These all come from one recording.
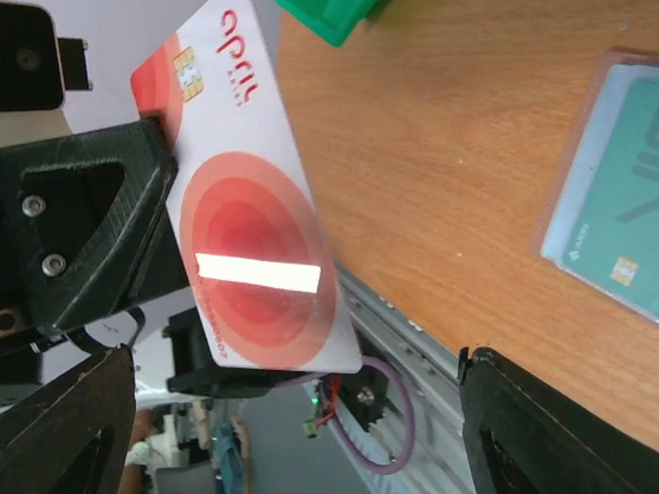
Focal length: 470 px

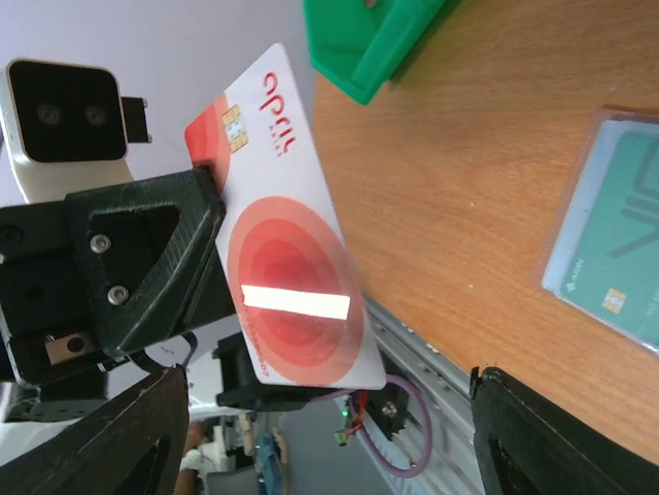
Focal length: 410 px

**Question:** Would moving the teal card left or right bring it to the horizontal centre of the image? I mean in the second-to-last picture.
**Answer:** left

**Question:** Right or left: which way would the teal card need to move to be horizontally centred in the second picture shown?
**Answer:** left

